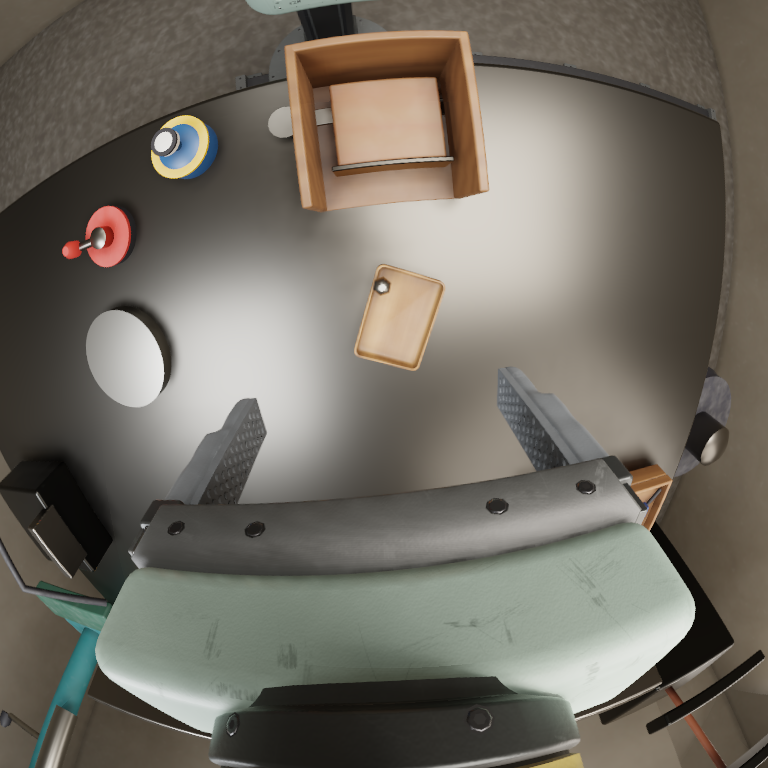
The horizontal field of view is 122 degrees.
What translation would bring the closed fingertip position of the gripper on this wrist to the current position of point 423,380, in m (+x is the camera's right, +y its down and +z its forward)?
(0.065, -0.014, 0.408)

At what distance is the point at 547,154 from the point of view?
16.61 inches

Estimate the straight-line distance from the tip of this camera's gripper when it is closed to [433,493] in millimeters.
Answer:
92

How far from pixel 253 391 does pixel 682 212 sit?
831 mm

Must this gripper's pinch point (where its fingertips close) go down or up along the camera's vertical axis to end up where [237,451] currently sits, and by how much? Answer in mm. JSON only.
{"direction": "down", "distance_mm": 18}

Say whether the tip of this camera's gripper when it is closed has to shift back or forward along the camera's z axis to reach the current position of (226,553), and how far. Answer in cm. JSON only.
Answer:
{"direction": "back", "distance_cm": 10.1}

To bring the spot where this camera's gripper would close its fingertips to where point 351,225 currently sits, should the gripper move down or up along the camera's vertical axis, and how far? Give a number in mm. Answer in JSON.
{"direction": "up", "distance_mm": 228}

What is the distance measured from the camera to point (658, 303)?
0.520 metres

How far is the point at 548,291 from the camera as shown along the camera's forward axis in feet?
1.685

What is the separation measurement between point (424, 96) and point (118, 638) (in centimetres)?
50.8

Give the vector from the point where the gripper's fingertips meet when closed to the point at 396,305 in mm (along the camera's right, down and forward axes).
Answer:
(21, -122, 353)

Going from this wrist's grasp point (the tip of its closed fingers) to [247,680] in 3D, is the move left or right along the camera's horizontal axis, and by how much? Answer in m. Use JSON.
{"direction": "left", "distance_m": 0.018}

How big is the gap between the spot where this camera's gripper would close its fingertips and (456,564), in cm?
11.0

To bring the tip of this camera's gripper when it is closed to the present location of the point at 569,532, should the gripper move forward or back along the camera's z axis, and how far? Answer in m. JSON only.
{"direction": "back", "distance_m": 0.105}

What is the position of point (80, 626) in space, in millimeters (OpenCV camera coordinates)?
(-1395, 1114, 971)

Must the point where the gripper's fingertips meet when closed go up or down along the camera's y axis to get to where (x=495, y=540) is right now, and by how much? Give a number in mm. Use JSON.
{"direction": "down", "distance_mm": 20}

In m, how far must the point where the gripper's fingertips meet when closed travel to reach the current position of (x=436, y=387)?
0.423

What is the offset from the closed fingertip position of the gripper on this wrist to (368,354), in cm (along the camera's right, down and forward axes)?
(-2.1, -5.3, 37.9)

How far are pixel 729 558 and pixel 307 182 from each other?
2731mm

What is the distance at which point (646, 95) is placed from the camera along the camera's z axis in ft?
1.174
